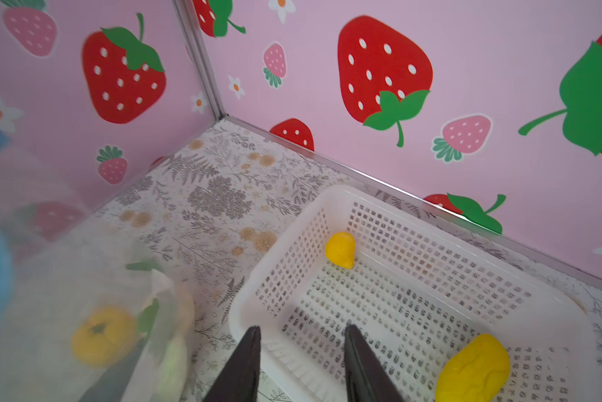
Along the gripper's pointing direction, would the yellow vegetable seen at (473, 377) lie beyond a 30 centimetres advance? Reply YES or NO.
NO
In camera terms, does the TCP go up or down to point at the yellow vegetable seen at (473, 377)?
down
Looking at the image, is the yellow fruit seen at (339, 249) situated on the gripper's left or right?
right
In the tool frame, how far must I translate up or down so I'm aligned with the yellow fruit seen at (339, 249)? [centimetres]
down 15.1 centimetres
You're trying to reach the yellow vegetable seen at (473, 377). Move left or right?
right
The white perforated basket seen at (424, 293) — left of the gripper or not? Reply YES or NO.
NO
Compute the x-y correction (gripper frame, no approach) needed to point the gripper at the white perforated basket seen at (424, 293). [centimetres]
right 20.4 centimetres, down 21.0 centimetres
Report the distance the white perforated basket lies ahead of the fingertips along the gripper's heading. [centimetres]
approx. 22.3 centimetres
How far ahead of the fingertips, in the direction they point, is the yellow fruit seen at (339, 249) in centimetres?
approx. 25.7 centimetres
